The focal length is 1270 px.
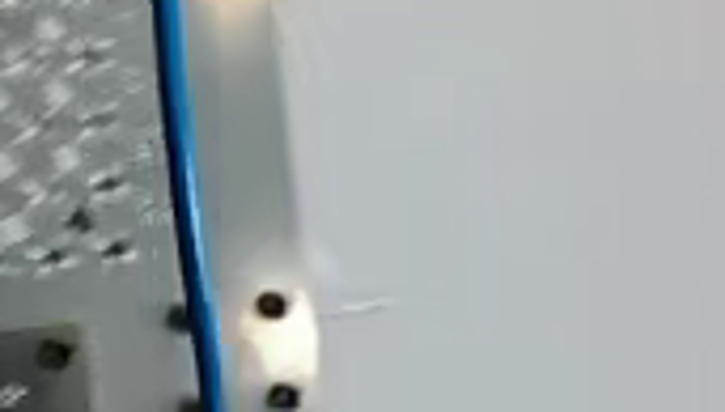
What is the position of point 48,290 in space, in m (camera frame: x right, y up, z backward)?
(-0.097, -0.026, -0.387)

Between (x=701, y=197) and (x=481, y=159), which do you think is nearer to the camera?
(x=481, y=159)

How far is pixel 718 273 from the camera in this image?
0.492 meters

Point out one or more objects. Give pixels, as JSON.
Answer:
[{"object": "blue cable", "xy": [180, 201]}]

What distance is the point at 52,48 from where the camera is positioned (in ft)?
1.290

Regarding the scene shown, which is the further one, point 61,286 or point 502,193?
point 502,193

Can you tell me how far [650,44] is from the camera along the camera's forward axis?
0.481 m

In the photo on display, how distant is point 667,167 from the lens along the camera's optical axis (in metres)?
0.485

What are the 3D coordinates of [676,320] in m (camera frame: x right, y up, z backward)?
(0.116, -0.043, -0.487)

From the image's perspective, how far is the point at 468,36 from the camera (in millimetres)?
457

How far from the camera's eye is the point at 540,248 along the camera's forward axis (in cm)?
46.7

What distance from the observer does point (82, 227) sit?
39.3 cm

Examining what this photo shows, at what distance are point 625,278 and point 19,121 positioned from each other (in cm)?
22.7

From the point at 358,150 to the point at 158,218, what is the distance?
0.258 feet

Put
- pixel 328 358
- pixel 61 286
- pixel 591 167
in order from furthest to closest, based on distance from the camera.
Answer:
1. pixel 591 167
2. pixel 328 358
3. pixel 61 286

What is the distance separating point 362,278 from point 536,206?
0.071 m

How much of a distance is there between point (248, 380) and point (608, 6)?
18.8 cm

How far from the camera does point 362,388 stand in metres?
0.442
